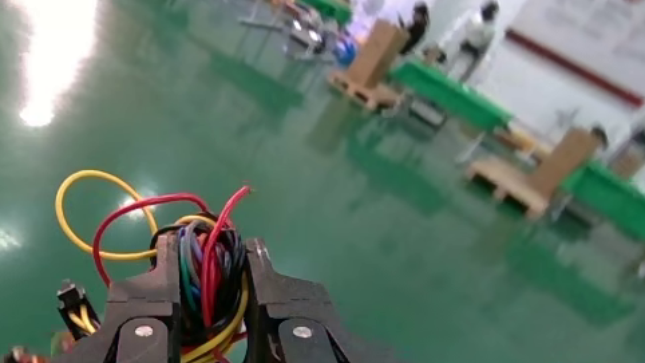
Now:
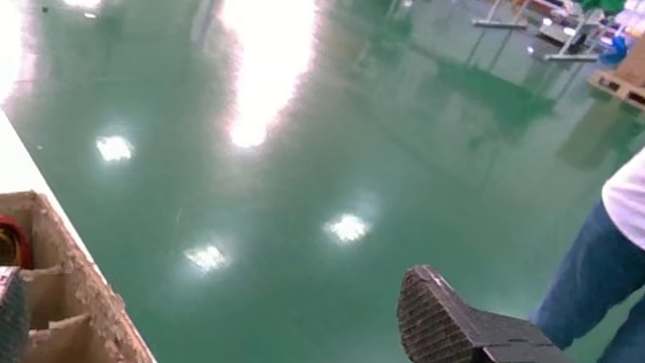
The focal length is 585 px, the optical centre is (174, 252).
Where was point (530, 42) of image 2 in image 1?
[285, 41]
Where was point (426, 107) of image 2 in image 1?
[198, 96]
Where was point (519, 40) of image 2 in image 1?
[277, 40]
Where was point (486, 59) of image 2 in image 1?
[250, 54]
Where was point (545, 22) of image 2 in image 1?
[295, 25]
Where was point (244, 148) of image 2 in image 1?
[28, 130]
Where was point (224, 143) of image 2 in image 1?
[8, 126]
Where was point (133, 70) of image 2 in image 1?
out of view
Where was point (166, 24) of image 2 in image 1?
out of view
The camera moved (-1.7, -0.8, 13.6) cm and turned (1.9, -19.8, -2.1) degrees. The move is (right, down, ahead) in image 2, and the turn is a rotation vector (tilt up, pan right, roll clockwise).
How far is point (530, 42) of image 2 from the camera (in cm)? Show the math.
In image 1: (285, 41)
Lens distortion: small
Without the rotation = (285, 41) rotated by (-1.9, 19.8, 2.1) degrees = (525, 43)
Disparity in x = 525 − 530 = -5 px, too small to triangulate
Depth by eye ≈ 628.5 cm
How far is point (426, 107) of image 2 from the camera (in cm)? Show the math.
In image 1: (198, 96)
Lens distortion: small
Without the rotation = (198, 96) rotated by (-1.9, 19.8, 2.1) degrees = (417, 110)
Disparity in x = 417 − 426 = -9 px, too small to triangulate
Depth by eye ≈ 410.1 cm
